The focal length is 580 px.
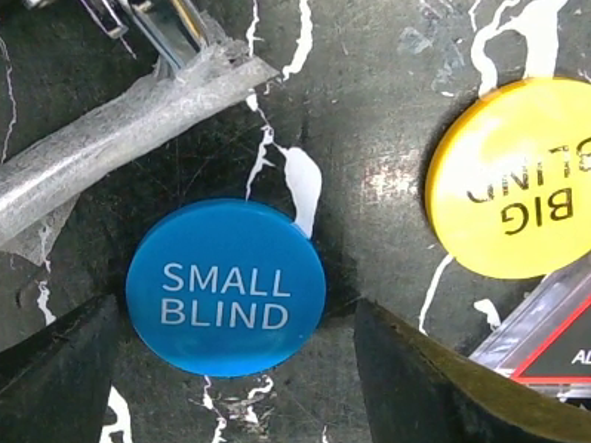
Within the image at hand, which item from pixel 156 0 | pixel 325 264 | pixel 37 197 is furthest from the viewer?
pixel 325 264

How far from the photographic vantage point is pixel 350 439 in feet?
0.581

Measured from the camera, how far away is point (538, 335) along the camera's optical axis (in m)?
0.157

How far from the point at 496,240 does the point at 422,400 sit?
64 millimetres

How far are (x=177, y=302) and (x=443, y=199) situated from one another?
0.068 meters

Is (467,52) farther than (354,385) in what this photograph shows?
No

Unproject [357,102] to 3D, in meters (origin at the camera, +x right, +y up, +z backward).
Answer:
(0.014, 0.027, -0.134)

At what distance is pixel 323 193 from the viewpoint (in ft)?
0.467

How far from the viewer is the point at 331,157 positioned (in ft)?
0.456

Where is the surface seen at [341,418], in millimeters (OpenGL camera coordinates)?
(14, -59, -173)

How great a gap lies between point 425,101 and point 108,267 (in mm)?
86

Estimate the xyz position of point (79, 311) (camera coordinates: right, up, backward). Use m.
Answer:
(-0.049, -0.020, -0.126)

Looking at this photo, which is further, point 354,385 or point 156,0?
point 354,385

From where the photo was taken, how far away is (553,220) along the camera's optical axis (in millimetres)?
147

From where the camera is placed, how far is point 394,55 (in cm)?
13.1

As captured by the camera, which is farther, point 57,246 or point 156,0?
point 57,246

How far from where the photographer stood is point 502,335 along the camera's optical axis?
0.535 feet

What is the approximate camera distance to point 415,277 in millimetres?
156

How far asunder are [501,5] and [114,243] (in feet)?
0.339

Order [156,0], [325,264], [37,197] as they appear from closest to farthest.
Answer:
[156,0] → [37,197] → [325,264]

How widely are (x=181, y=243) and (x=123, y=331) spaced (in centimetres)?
3.6

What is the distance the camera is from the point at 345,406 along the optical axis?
0.563ft

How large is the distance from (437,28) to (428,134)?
2.3cm
